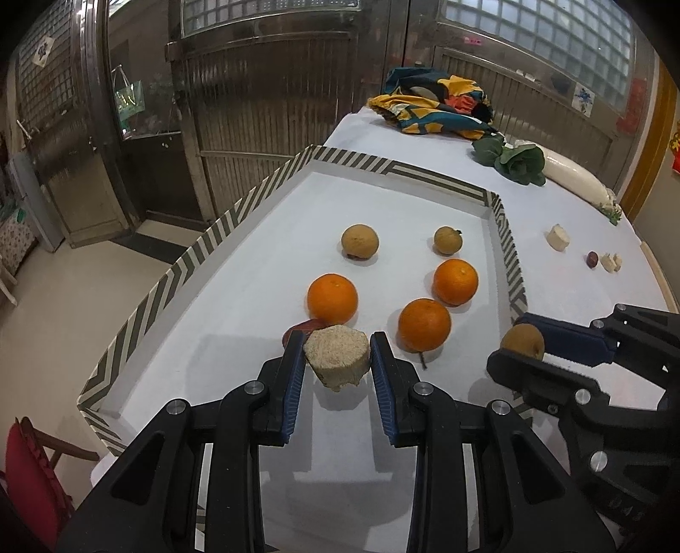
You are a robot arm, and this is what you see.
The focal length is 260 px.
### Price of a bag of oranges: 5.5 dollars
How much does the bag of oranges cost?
5.5 dollars

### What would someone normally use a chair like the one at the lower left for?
Sitting on

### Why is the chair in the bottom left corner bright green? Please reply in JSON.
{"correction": "The chair in the bottom left corner is not green; it is red."}

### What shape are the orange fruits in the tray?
The orange fruits are round.

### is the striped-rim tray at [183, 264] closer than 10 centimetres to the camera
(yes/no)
No

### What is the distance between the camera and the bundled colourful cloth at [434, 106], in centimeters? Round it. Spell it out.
Forty-three centimetres

